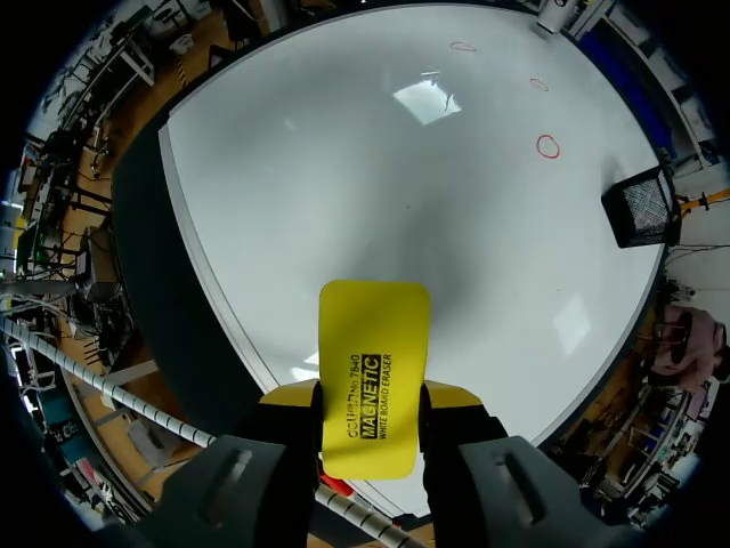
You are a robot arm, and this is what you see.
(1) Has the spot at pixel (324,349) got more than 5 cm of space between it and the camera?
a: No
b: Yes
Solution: b
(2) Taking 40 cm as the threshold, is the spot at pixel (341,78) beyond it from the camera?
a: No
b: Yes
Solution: a
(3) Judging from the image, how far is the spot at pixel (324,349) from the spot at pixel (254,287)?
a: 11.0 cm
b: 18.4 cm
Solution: a
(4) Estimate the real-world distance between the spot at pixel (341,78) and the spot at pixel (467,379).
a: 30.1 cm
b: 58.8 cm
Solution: a
